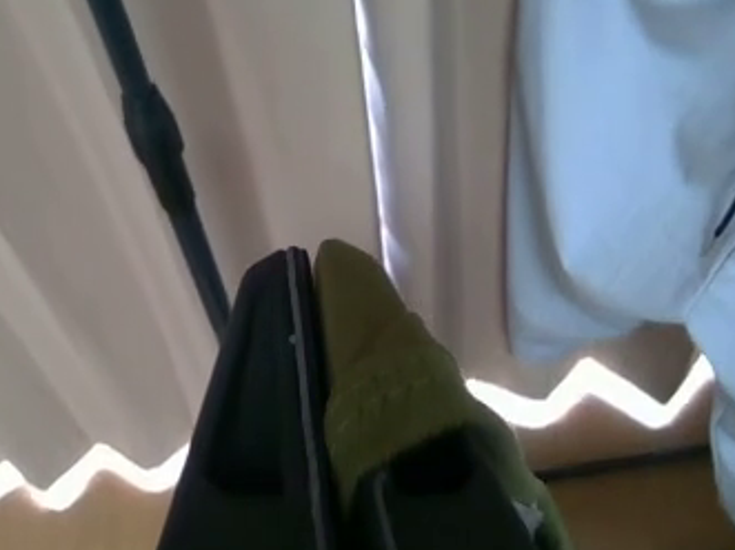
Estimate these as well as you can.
depth reading for the surface at [693, 267] = 61.3 cm.
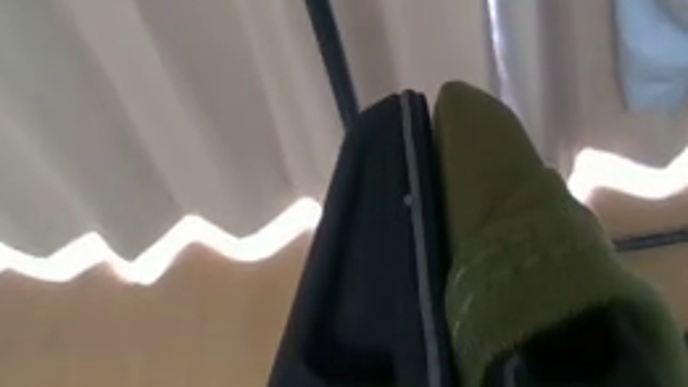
depth reading for the surface at [686, 172] = 127.4 cm.
